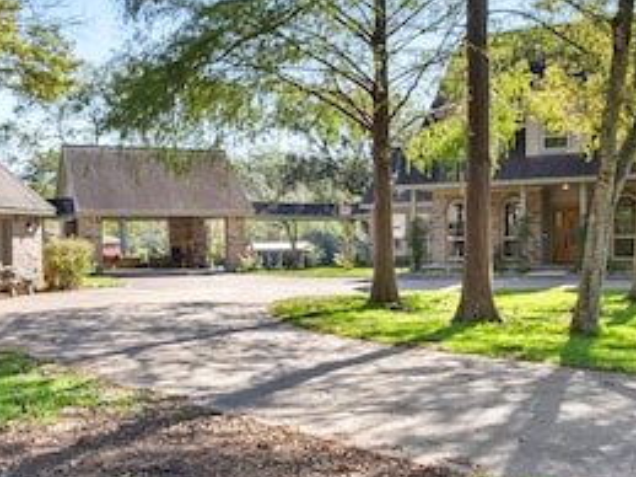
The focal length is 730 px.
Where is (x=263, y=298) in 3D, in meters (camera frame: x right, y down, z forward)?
(-1.36, 1.51, 17.80)

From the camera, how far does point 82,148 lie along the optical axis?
108 feet

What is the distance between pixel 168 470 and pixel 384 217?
1126 cm

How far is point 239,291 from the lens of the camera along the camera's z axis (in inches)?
806

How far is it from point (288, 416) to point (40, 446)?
6.57ft

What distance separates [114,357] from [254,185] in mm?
62214

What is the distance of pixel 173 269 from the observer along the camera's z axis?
34.1 meters

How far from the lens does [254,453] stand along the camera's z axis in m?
5.00

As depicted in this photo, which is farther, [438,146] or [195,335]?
[438,146]

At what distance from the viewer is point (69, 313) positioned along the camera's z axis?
47.9 ft

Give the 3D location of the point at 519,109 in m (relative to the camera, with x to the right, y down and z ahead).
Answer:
(4.21, -2.68, 15.70)

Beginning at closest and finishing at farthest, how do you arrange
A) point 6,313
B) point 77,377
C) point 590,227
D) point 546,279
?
1. point 77,377
2. point 590,227
3. point 6,313
4. point 546,279

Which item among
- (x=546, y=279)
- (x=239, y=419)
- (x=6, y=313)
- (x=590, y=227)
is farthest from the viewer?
(x=546, y=279)

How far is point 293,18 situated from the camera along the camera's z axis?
34.0 feet

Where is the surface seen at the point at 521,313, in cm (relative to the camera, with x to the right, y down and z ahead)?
(366, 138, 1323)

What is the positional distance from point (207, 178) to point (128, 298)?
51.4 ft

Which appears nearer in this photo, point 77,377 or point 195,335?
point 77,377

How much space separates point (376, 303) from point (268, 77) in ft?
16.5

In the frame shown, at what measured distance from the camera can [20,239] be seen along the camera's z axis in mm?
20802

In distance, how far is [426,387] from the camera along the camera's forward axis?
719 centimetres

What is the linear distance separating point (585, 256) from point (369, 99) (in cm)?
655

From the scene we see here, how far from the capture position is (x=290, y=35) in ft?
38.9
